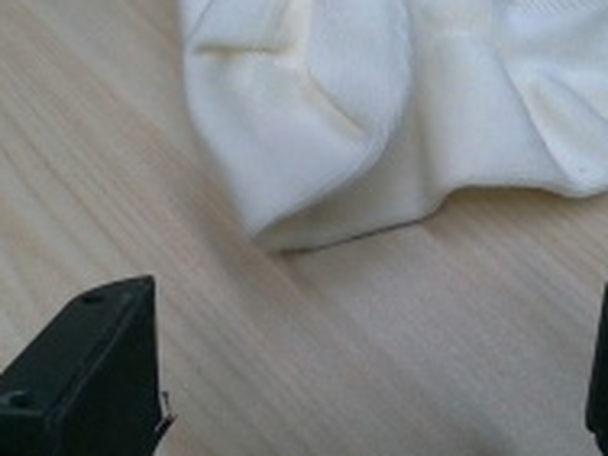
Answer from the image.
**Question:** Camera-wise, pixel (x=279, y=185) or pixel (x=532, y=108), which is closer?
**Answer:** Pixel (x=279, y=185).

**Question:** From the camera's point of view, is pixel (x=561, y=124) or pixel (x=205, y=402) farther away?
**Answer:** Pixel (x=561, y=124).

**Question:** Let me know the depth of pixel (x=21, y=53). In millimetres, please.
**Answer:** Approximately 168 mm.

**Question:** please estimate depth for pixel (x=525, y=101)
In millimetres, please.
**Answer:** Approximately 150 mm.

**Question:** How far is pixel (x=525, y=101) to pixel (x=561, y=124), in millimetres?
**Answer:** Approximately 9 mm.

